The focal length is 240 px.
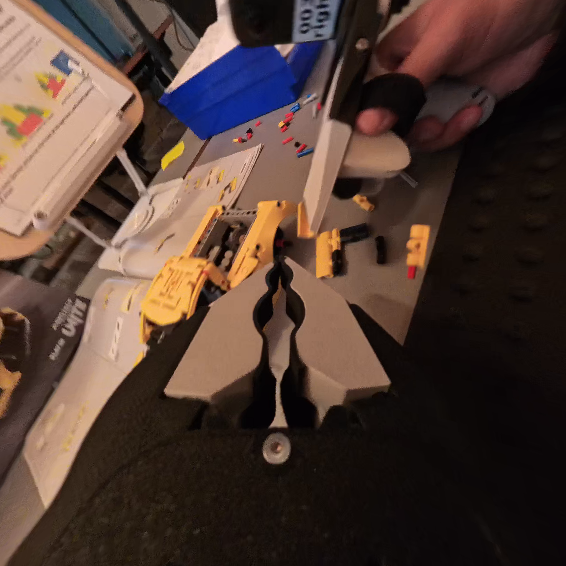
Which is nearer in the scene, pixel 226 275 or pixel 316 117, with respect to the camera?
pixel 226 275

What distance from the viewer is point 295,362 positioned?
7.8 centimetres

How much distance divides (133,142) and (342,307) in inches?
102.69

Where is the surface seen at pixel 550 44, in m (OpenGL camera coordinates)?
(0.155, 0.138, -0.138)

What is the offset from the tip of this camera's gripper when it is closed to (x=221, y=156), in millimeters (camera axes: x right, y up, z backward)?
(-118, 228, -302)

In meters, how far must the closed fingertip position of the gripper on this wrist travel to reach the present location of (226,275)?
0.09

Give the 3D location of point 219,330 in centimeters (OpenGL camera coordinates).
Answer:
(-2.3, -1.7, -8.4)

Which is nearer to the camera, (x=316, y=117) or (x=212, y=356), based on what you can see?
(x=212, y=356)

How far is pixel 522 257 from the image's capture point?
0.13 m

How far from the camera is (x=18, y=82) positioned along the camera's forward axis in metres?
0.32

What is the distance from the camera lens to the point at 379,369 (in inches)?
2.78

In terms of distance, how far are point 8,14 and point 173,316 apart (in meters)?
0.50

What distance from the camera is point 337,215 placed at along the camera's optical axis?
23.7cm

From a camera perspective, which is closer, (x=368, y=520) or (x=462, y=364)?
(x=368, y=520)

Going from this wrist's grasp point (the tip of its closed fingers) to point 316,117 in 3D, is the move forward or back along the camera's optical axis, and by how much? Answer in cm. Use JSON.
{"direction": "forward", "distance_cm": 18.9}

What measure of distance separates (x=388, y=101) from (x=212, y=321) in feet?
0.49

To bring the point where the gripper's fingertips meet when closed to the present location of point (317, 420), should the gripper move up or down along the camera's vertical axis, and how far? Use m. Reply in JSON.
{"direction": "down", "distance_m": 0.108}

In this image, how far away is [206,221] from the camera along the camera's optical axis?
10.55 inches

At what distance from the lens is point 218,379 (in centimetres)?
6.7

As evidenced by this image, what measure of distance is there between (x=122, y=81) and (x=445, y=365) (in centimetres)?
56.6

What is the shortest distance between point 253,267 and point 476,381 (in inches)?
6.14

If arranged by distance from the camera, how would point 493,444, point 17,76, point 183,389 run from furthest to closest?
point 17,76 → point 493,444 → point 183,389

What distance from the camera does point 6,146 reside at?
31.0cm

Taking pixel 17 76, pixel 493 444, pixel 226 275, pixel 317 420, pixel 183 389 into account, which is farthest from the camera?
pixel 17 76

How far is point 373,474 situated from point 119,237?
61.3cm

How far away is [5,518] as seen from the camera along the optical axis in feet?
0.91

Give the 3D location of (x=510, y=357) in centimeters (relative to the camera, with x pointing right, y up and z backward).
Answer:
(10.7, -3.5, -11.2)
